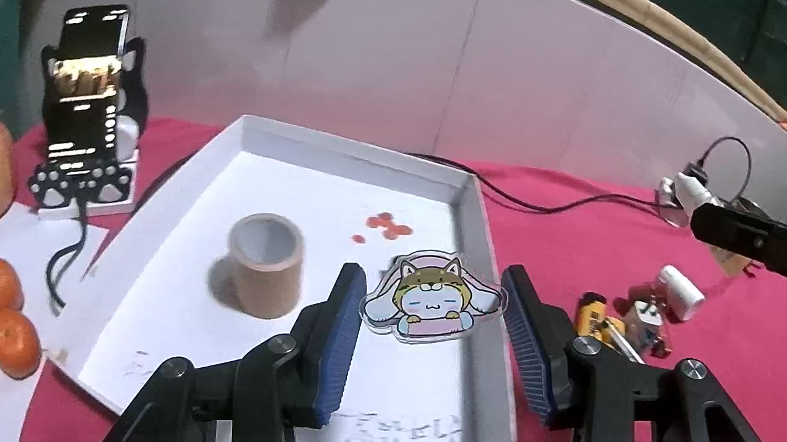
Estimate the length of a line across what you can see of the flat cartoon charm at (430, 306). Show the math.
True size ~ 2.9 cm
Edges: (405, 341), (462, 264)
Size in the image = sqrt((462 - 405)**2 + (341 - 264)**2) = 96 px
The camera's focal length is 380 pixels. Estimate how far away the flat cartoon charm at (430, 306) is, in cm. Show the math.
Depth = focal length * true size / size in the image = 380 * 2.9 / 96 = 11.5 cm
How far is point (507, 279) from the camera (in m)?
0.113
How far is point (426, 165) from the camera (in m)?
0.379
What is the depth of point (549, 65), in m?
0.445
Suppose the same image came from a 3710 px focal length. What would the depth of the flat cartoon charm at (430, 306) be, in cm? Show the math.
Depth = focal length * true size / size in the image = 3710 * 2.9 / 96 = 112.1 cm
